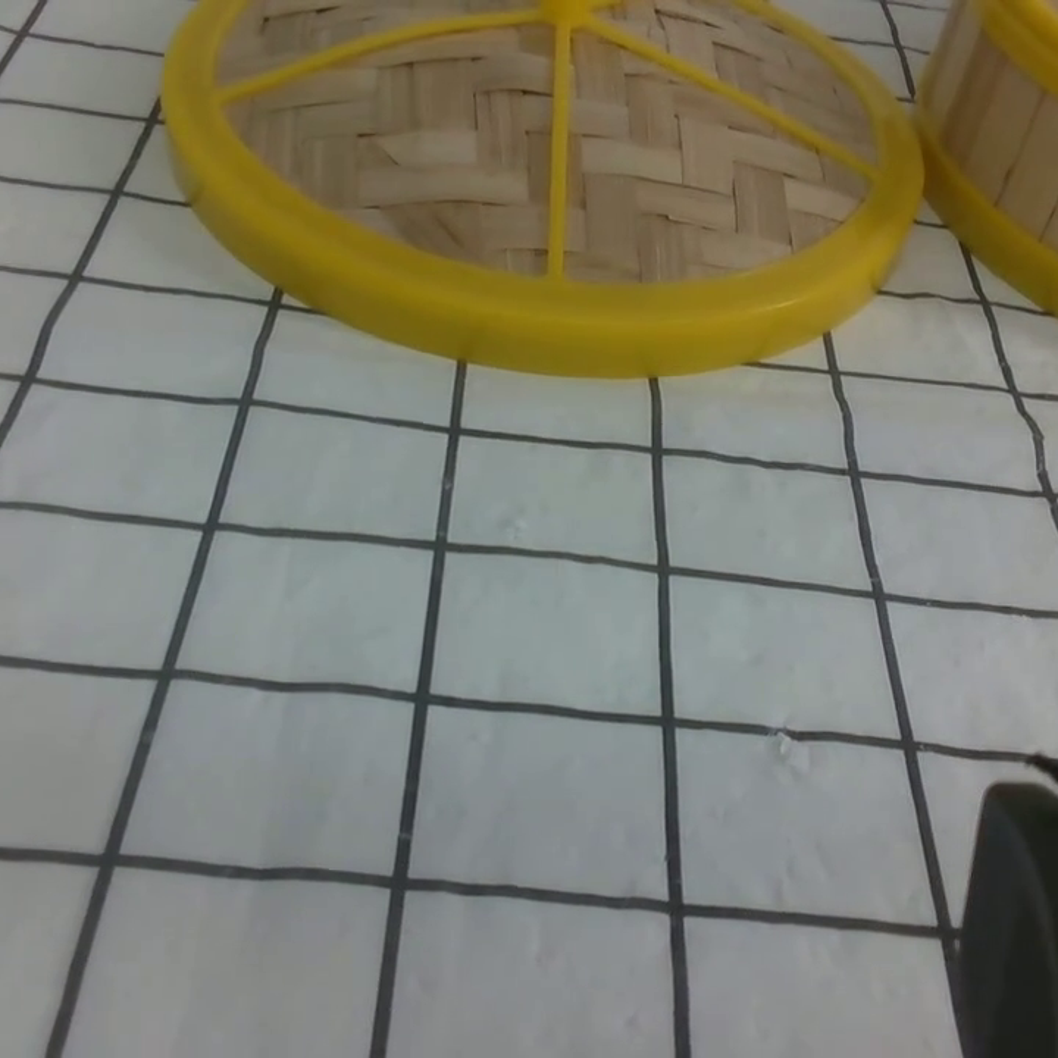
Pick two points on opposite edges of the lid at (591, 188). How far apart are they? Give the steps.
Actual span ≈ 20.5 cm
Edges: (182, 188), (920, 188)
Span in pixels = 920 - 182 = 738 px
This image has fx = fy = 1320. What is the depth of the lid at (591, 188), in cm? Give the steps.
Depth = focal length × actual span / span in pixels = 1320 × 20.5 / 738 = 36.7 cm
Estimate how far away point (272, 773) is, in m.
0.237
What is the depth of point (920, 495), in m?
0.312
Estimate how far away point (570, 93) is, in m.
0.358
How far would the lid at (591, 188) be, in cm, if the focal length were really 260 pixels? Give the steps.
Depth = focal length × actual span / span in pixels = 260 × 20.5 / 738 = 7.2 cm
